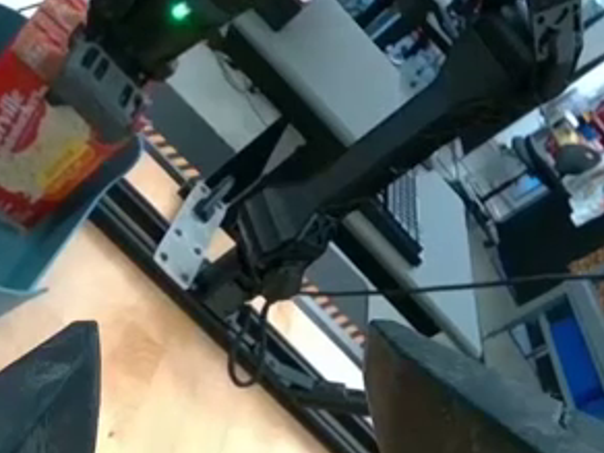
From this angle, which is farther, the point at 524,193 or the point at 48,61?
the point at 524,193

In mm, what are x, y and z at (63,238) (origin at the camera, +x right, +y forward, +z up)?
(-187, 503, -10)

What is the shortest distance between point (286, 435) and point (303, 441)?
2.8 centimetres

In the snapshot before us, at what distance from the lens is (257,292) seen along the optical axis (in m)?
0.697

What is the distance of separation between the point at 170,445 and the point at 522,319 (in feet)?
11.416

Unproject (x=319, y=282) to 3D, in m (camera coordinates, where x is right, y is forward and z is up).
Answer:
(0.021, 0.981, -0.080)

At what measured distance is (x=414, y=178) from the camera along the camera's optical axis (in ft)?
4.456

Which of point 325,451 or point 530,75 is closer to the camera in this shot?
point 530,75

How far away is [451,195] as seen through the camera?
61.87 inches

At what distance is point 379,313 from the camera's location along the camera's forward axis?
1083 mm

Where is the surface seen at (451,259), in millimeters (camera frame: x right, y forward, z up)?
(257, 1256, -60)

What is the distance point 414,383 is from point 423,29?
11.563 feet

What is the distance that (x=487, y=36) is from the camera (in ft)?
1.816

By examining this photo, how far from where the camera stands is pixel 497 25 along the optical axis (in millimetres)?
546

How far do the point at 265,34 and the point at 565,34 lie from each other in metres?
0.523

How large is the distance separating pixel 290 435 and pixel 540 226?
456.4 centimetres

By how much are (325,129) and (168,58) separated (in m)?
0.573

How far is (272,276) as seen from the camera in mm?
675

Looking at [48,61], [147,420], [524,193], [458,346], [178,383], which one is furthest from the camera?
[524,193]

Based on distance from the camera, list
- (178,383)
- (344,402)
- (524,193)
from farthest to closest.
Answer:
1. (524,193)
2. (344,402)
3. (178,383)

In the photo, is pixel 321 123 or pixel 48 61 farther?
pixel 321 123

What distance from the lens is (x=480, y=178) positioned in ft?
18.539

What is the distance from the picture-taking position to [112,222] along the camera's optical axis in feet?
2.153
